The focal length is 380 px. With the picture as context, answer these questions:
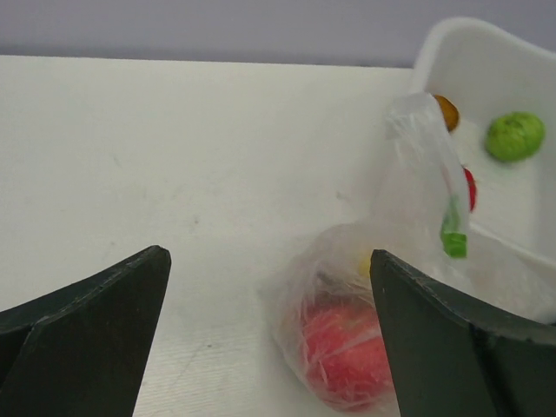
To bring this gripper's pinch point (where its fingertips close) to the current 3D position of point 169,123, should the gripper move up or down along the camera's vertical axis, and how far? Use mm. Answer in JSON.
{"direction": "up", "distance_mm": 136}

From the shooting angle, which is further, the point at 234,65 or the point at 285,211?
the point at 234,65

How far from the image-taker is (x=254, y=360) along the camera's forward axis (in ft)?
1.267

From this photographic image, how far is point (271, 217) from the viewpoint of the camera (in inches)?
18.68

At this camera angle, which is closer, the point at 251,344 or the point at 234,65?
the point at 251,344

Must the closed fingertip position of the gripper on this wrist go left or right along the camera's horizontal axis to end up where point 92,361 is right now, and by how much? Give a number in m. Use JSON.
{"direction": "left", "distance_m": 0.041}

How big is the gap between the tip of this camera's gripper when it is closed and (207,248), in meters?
0.303

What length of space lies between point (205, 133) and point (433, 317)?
0.477 m

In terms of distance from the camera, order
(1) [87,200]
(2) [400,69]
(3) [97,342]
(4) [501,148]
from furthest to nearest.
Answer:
(2) [400,69], (4) [501,148], (1) [87,200], (3) [97,342]

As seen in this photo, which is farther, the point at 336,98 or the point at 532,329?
the point at 336,98

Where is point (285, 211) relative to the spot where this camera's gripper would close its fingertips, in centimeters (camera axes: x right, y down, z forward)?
(1.4, -1.5, 33.3)

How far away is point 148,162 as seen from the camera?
487mm

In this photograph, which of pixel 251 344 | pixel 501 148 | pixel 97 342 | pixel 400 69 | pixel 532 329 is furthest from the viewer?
pixel 400 69

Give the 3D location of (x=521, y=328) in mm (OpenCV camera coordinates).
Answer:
(47, 23, 72)

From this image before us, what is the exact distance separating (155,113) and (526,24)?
2.071 ft

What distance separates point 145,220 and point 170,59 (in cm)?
28.4

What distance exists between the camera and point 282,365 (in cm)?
38.8

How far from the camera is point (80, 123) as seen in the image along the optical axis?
19.65 inches

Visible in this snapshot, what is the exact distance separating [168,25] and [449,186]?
47.1 cm

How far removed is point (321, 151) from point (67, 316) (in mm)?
485

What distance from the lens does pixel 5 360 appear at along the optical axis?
63 millimetres

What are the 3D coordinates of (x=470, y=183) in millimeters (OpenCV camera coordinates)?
(243, -31, 470)

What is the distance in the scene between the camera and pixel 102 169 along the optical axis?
470mm

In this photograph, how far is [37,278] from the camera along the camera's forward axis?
0.393 metres

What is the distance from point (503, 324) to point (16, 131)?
1.855ft

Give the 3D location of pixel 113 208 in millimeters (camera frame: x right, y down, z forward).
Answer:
(-196, -1, 447)

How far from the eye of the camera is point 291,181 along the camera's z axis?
507 millimetres
